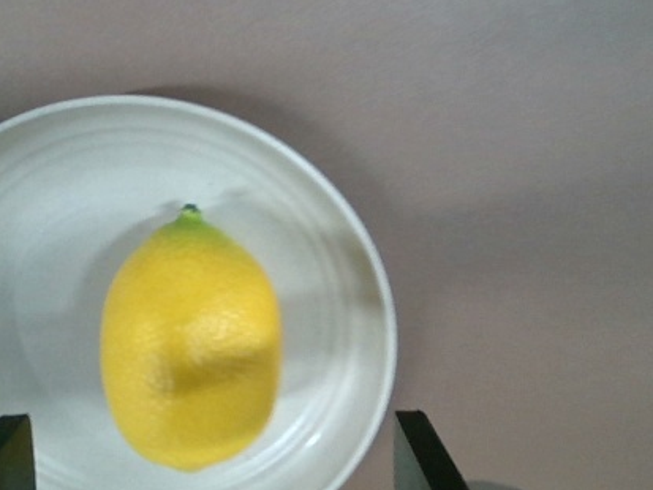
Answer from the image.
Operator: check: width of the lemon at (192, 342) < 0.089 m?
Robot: Yes
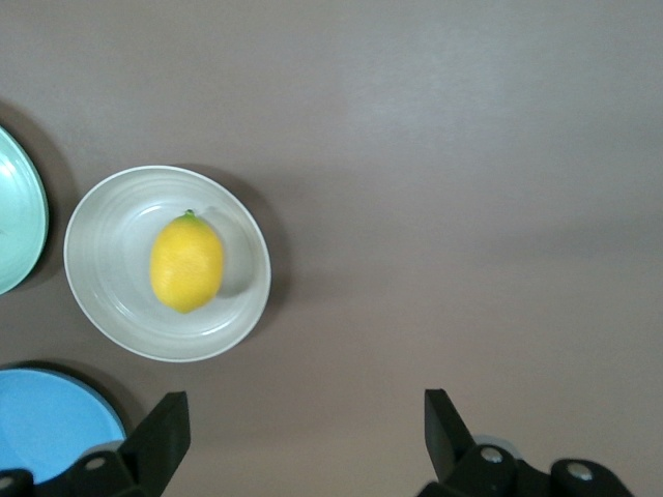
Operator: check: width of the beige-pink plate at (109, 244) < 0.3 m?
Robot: Yes
